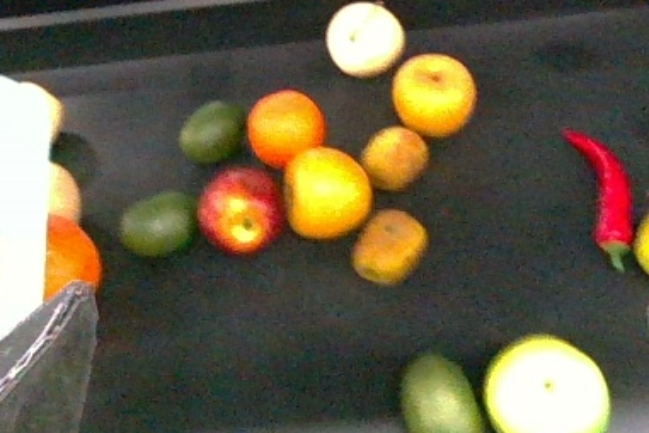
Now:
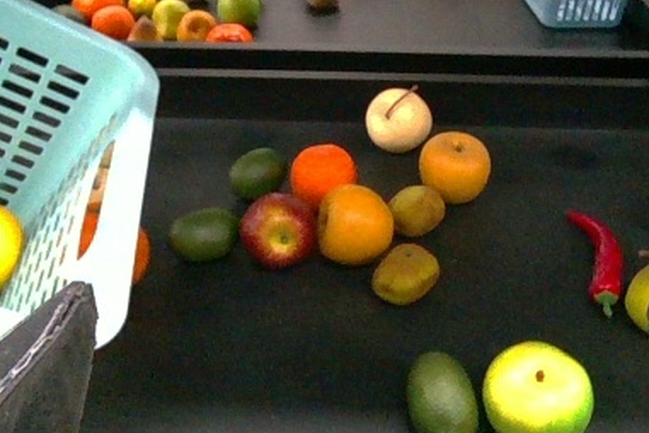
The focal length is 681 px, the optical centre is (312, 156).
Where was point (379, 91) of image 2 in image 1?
[338, 6]
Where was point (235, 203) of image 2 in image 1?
[192, 174]
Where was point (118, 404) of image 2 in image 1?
out of view
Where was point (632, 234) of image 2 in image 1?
[640, 155]
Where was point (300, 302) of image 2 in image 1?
[276, 292]
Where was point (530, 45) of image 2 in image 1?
out of view
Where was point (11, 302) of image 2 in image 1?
out of view
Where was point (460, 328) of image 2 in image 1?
[455, 302]
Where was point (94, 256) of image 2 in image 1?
out of view
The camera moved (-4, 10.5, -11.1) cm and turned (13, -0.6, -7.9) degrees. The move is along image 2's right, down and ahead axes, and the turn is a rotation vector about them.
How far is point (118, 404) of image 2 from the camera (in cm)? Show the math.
Same point in image 1: out of view, so can't triangulate
Estimated depth ≈ 57.5 cm
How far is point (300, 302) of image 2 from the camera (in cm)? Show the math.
Same point in image 1: (276, 292)
Lens distortion: small
Corrected for the turn = (276, 292) rotated by (-13, 0.6, 7.9) degrees = (250, 456)
Shift in y = 456 - 302 = 154 px
Pixels from centre = 456 - 156 = 300 px
Depth = (focal length × move down - pixels from centre × move ahead) / shift = (681 × 10.5 - 300 × (-11.1)) / 154 = (7150.5 - (-3330)) / 154 = 10480.5 / 154 = 68.1 cm
